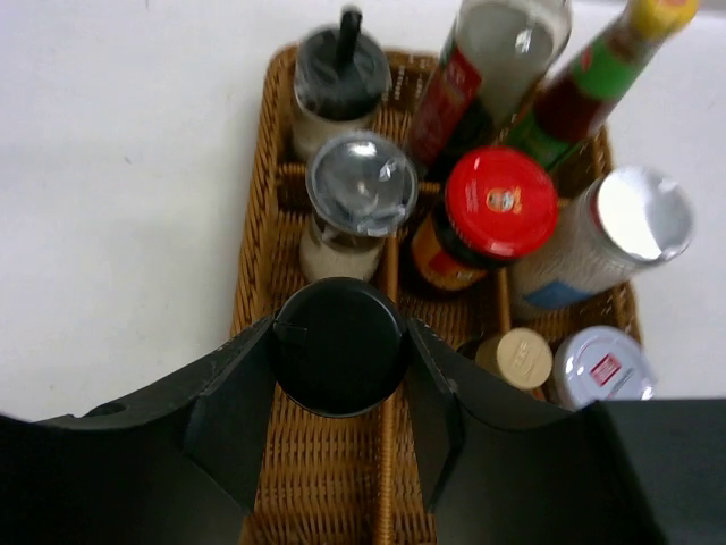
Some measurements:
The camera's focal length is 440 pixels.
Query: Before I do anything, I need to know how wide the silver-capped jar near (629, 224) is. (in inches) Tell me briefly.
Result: Best guess: 2.3 in.
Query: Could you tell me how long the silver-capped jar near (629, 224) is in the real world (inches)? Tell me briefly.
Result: Estimated 4.7 in.
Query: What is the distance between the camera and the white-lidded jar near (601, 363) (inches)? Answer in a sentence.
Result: It's 10.6 in away.
